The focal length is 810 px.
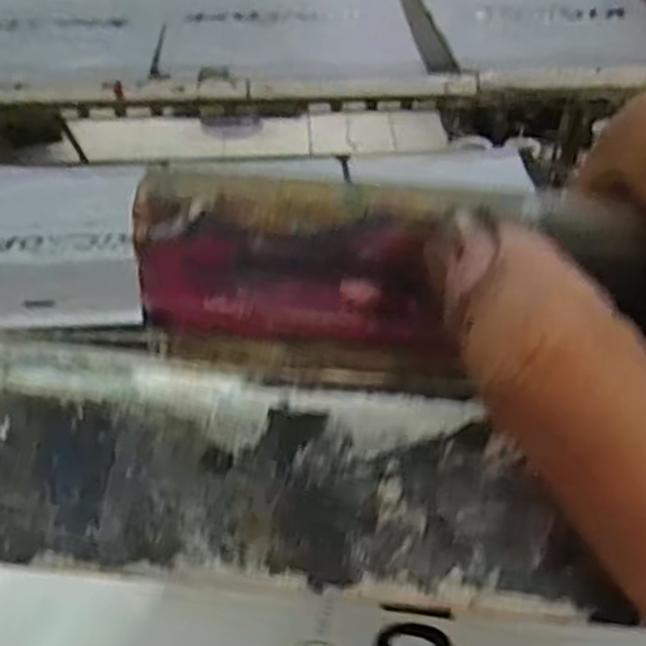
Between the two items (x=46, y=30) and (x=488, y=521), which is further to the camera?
(x=46, y=30)

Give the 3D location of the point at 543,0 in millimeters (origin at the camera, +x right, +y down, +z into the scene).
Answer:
(372, -544, 1397)

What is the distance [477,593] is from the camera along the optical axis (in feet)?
0.41

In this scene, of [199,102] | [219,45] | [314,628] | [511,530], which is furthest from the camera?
[219,45]

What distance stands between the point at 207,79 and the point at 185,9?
0.868ft

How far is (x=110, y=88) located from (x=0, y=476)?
43.34 inches

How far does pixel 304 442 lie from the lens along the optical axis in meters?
0.13

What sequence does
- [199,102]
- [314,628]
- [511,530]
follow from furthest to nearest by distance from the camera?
[199,102]
[314,628]
[511,530]

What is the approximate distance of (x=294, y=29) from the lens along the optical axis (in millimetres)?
1338

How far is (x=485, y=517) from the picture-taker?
0.13 meters

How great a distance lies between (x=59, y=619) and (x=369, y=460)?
0.967 feet

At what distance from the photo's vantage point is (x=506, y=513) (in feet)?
0.41

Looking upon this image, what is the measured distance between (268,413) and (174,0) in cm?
137.3

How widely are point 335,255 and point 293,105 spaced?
1071mm

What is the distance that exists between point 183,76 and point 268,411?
1104mm

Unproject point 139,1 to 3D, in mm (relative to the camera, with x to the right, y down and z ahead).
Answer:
(-306, -533, 1365)

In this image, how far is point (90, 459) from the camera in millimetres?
130

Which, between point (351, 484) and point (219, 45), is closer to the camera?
point (351, 484)

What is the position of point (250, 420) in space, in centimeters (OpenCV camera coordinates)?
(-1.2, 1.6, 12.9)

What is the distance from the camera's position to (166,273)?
146 mm

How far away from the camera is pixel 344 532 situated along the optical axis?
127mm

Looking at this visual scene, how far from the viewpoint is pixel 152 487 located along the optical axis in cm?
12.9

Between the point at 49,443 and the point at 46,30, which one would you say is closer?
the point at 49,443
